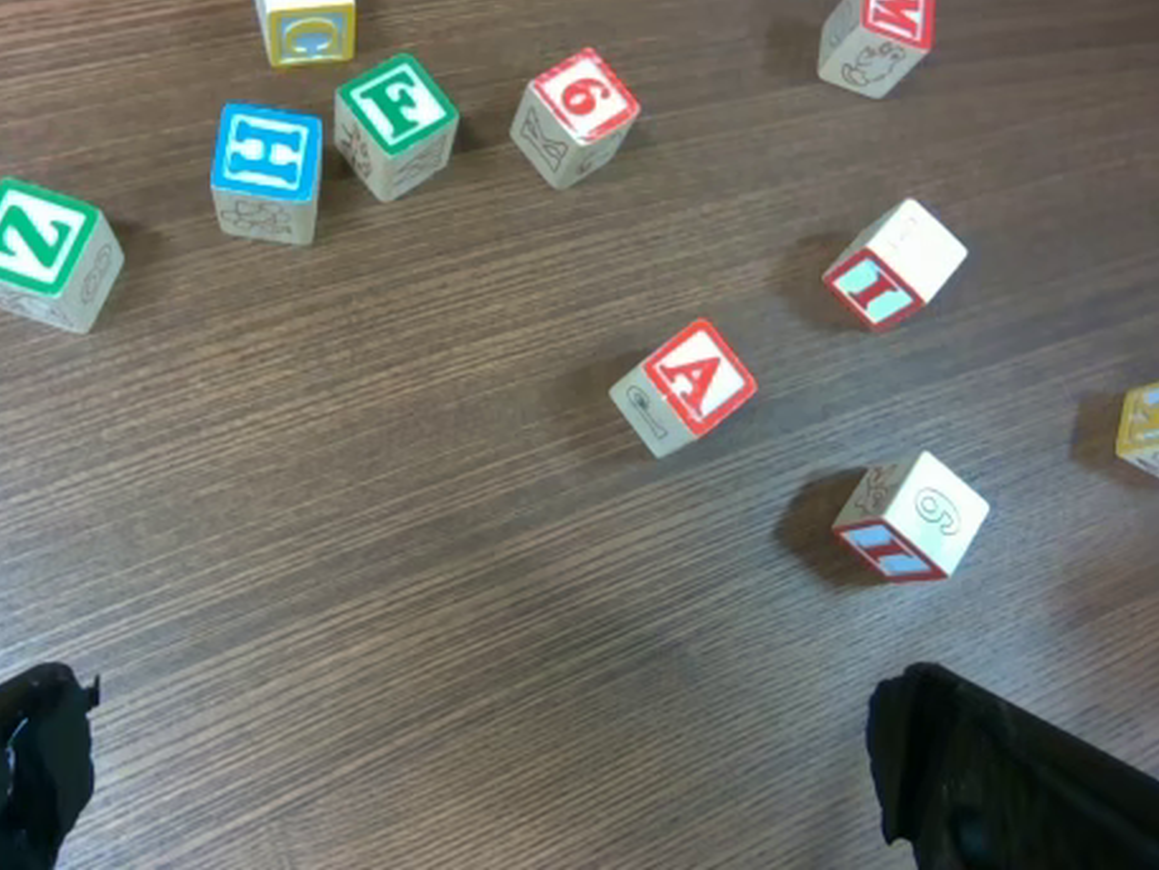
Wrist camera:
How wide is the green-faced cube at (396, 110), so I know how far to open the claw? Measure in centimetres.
3.8 centimetres.
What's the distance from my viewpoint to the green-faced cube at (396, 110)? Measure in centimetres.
26.5 centimetres.
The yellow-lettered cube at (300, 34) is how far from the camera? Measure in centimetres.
28.1 centimetres.
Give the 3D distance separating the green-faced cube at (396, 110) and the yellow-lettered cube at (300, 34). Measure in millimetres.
51 millimetres.
